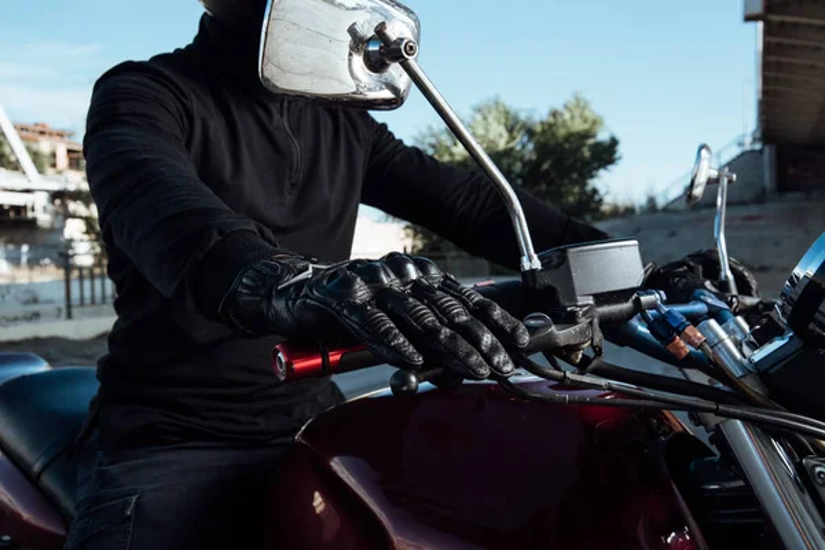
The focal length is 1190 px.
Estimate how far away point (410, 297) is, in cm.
87.1
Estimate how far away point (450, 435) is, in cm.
111.5
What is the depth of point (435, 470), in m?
1.09
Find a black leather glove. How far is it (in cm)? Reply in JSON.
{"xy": [378, 311], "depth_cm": 86.3}
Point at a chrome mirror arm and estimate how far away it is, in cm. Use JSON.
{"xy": [458, 128], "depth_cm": 95.8}
